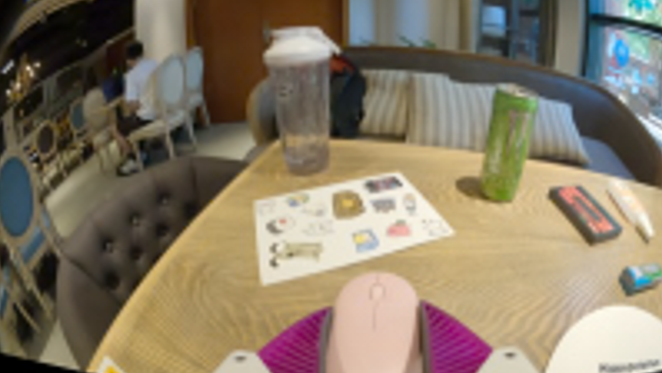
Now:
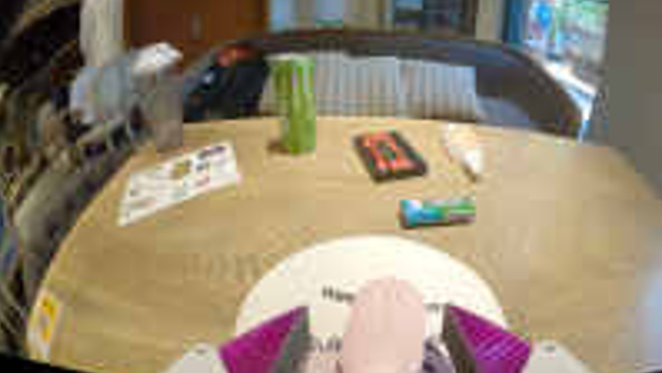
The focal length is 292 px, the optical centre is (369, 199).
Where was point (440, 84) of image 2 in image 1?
[547, 121]
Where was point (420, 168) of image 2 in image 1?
[616, 230]
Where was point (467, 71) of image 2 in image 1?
[566, 108]
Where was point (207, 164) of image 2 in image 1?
[389, 203]
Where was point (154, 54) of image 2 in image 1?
[304, 41]
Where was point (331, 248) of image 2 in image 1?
[591, 321]
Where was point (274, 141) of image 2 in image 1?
[461, 181]
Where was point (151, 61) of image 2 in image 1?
[298, 49]
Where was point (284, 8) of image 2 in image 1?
[363, 21]
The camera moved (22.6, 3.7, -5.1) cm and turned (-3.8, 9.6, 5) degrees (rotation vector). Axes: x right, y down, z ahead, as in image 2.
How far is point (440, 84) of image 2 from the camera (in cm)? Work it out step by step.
In image 1: (547, 121)
Lens distortion: too large to triangulate
Depth: about 115.6 cm
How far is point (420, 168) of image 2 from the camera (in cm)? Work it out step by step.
In image 1: (616, 230)
Lens distortion: too large to triangulate
Depth: about 39.7 cm
